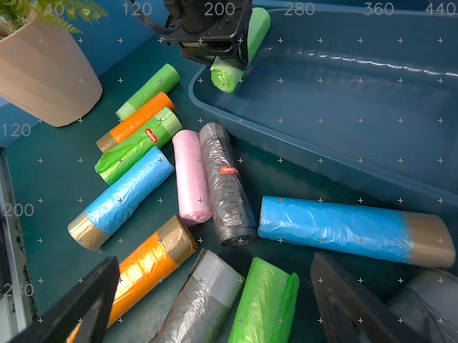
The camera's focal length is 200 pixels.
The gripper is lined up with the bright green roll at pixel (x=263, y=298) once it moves 45mm right and 90mm down.
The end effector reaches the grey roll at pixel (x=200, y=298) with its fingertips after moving 11mm left, 100mm down and 47mm forward.
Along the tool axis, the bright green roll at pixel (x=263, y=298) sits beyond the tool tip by 42mm.
